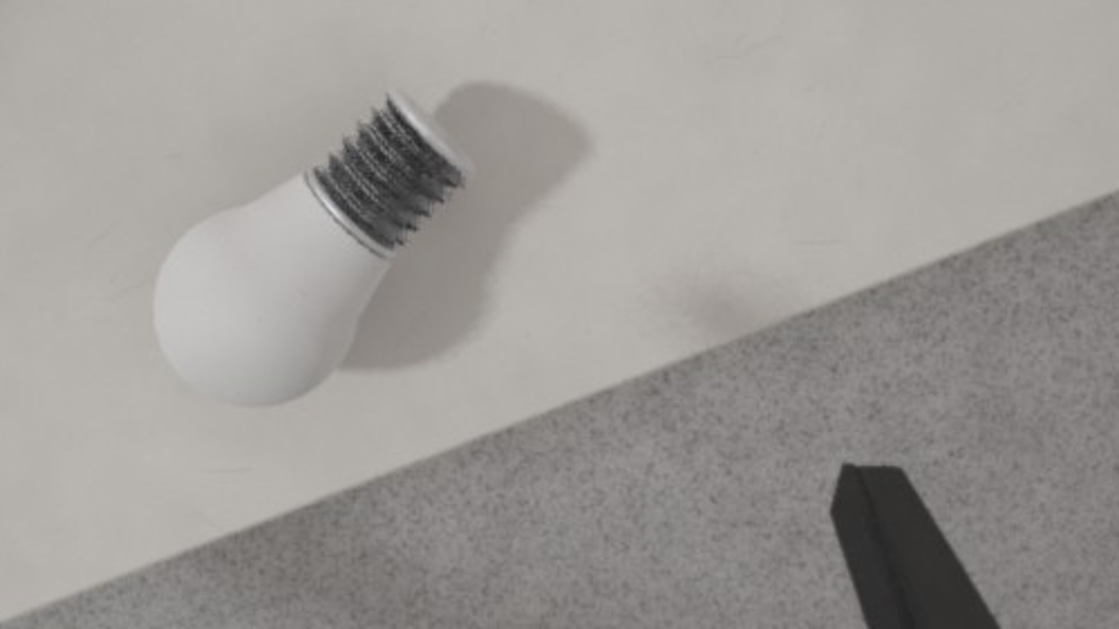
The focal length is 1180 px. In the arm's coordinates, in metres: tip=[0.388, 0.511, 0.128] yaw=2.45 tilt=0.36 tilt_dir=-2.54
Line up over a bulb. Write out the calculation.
Bulb: at (303, 260)
Spot straight below the gripper: (362, 251)
Error right in the picture ≈ -0.011 m
Error up in the picture ≈ 0.000 m
Picture right, in the arm's axes = (cos(yaw), sin(yaw)) = (cos(2.45), sin(2.45)) = (-0.770, 0.638)
Picture up, in the arm's axes = (-sin(yaw), cos(yaw)) = (-0.638, -0.770)
Move = error right × picture right + error up × picture up = -0.011 × (-0.770, 0.638) + 0.000 × (-0.638, -0.770) = (0.008, -0.007) m
Target = tip + move = (0.388, 0.511) + (0.008, -0.007) = (0.396, 0.504) m
Distance to move = √(0.008² + (-0.007)²) = 0.011 m
Already lined up (within 0.02 m)? 0.011 < 0.02, so yes
